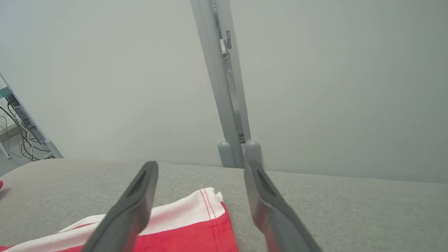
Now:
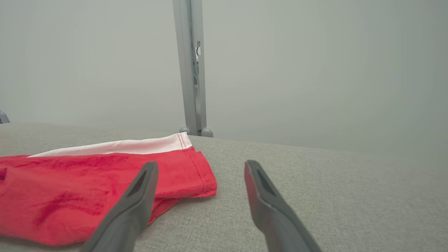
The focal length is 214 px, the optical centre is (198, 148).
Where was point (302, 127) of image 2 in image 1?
[399, 126]
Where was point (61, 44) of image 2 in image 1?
[80, 66]
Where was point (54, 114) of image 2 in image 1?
[90, 137]
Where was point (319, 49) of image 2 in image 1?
[423, 3]
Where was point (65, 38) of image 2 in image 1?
[82, 58]
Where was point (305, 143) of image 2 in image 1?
[404, 149]
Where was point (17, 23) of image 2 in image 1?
[37, 51]
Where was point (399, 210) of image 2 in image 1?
out of view
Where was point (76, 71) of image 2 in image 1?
[99, 92]
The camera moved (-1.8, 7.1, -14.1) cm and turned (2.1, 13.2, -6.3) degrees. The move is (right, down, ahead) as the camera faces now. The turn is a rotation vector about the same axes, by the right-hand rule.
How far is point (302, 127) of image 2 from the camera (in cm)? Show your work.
Match in image 1: (399, 126)
Lens distortion: too large to triangulate
Estimated depth ≈ 60.9 cm
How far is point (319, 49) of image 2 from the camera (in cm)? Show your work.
Match in image 1: (423, 3)
Lens distortion: too large to triangulate
Estimated depth ≈ 50.3 cm
